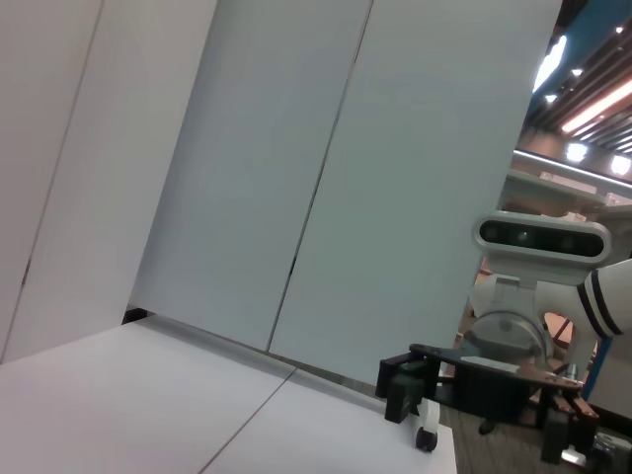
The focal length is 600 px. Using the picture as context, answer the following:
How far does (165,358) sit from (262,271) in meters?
0.290

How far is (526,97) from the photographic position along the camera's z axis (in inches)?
48.90

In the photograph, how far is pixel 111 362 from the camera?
1.149 m

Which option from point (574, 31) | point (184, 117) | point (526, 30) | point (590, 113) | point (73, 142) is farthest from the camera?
point (590, 113)

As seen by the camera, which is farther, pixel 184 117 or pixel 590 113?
pixel 590 113

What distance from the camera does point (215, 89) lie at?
4.548ft

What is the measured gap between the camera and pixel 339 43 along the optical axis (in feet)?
4.316

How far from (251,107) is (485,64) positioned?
1.679 ft

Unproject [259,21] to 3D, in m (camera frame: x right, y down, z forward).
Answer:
(-0.112, -0.490, 1.355)

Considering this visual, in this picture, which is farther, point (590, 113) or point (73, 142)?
point (590, 113)

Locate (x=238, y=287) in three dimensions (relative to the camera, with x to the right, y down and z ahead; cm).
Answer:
(-16.4, 11.2, 139.6)

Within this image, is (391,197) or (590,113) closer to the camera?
(391,197)

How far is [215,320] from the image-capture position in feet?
4.642

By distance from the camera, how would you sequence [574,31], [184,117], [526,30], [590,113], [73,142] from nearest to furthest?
[73,142] < [526,30] < [184,117] < [574,31] < [590,113]

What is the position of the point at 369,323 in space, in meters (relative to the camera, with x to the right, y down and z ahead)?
(0.133, 0.184, 1.323)

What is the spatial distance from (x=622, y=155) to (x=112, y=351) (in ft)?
23.014

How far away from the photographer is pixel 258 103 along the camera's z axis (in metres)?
1.364

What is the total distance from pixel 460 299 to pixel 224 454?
0.611m

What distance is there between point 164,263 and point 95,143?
0.428 metres

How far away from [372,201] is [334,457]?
1.810 feet

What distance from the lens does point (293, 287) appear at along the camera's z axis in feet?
4.467

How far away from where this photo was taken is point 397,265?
1.302 metres

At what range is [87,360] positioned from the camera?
113.0 centimetres
